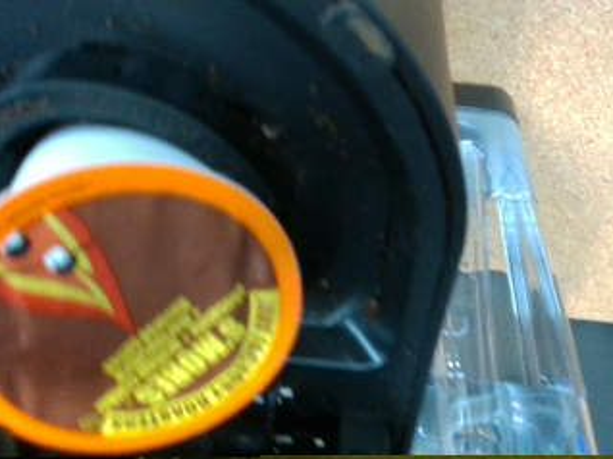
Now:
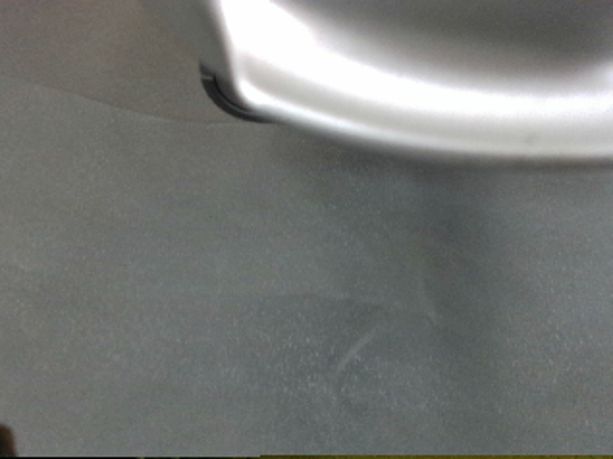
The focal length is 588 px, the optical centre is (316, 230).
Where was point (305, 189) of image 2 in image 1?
out of view
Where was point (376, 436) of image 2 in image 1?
out of view
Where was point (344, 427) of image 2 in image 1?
out of view
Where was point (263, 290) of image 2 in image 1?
out of view
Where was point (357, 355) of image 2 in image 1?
out of view
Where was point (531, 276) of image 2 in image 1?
out of view
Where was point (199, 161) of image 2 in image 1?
out of view
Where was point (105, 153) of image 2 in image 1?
out of view
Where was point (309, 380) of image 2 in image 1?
out of view
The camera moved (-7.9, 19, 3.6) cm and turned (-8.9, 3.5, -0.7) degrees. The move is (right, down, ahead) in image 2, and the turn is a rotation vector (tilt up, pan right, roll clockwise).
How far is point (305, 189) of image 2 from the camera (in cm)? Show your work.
In image 1: out of view, so can't triangulate
Depth by eye ≈ 33.7 cm
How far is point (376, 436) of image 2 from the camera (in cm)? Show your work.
In image 1: out of view, so can't triangulate
Depth by eye ≈ 25.3 cm
